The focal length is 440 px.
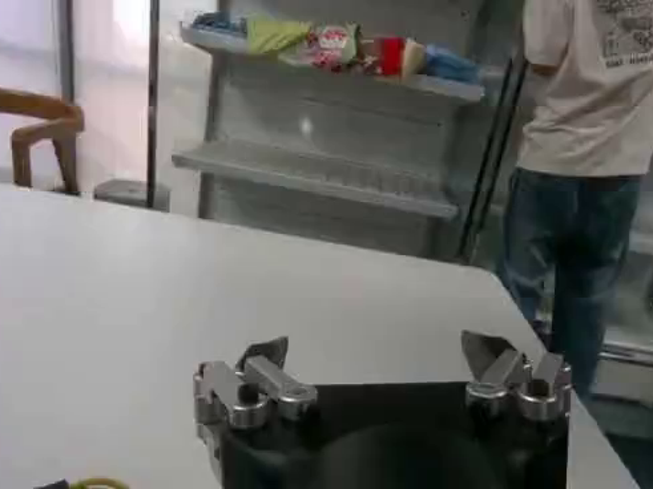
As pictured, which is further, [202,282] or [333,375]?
[202,282]

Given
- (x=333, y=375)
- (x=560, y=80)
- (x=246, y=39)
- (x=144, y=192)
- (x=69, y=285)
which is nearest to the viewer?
(x=333, y=375)

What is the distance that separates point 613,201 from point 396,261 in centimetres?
77.8

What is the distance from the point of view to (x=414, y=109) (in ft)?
5.291

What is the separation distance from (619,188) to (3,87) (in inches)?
95.09

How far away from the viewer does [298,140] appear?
1.710 meters

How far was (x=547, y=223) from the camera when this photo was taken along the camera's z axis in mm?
1130

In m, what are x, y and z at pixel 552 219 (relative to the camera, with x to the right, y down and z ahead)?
(0.607, -0.066, 1.129)

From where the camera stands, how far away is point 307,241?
0.697 meters

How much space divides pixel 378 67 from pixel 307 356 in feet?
3.364

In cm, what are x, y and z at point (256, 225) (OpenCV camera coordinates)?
(-27.9, -7.7, 181.5)

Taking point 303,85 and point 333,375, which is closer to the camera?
point 333,375

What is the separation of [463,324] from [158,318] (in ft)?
1.091

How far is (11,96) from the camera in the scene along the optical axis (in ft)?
5.944

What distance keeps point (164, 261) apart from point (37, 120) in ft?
5.896

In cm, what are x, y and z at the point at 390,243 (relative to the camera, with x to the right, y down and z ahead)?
(26.0, -0.2, 176.2)

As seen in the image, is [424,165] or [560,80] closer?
[560,80]

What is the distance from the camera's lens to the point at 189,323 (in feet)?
1.435

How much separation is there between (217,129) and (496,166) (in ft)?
3.503

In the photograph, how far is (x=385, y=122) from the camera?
164.4cm

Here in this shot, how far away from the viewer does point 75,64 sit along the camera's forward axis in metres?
1.959

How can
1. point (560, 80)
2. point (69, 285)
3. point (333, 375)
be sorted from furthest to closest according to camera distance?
point (560, 80) → point (69, 285) → point (333, 375)

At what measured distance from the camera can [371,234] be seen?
5.774 ft
